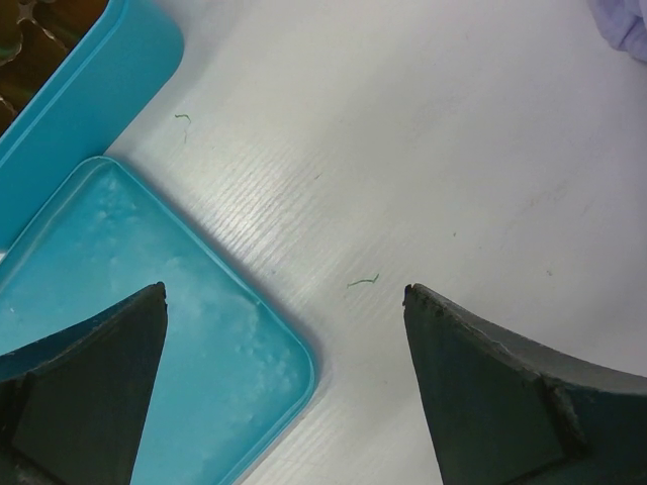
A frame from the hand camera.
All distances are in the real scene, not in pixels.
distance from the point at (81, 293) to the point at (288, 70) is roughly 17 centimeters
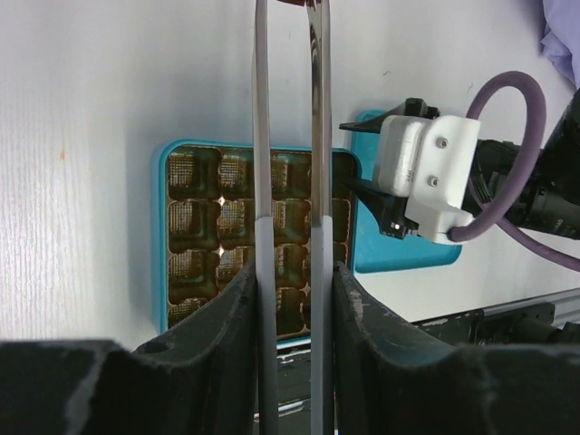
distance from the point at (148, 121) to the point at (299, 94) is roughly 15 centimeters
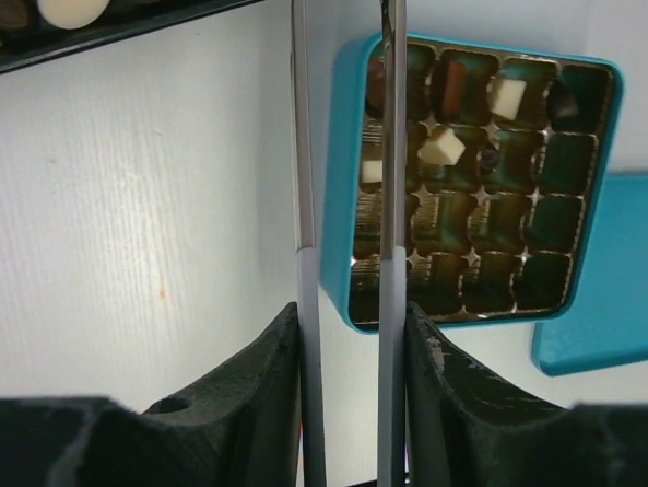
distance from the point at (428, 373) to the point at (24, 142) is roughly 28 centimeters
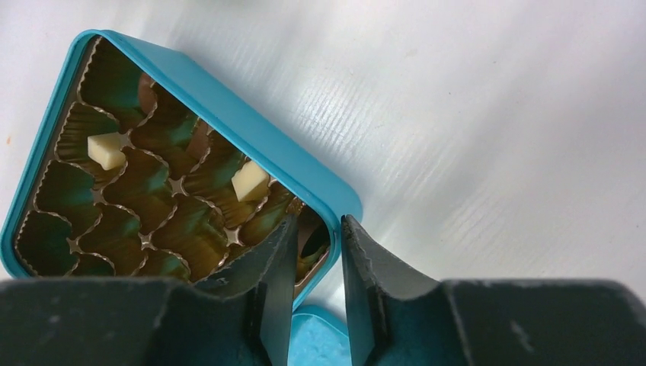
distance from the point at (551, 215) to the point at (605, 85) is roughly 7 centimeters
